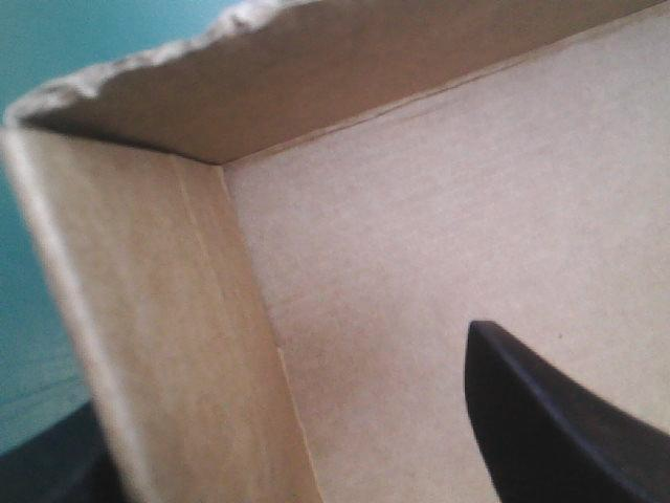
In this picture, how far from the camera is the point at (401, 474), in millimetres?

approximately 176 millimetres

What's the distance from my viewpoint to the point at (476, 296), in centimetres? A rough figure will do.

approximately 17 centimetres

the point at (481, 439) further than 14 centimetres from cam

no

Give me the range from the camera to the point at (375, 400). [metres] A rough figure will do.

approximately 0.17 metres

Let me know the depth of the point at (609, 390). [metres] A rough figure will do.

approximately 0.18 metres

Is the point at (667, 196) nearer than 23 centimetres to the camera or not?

yes

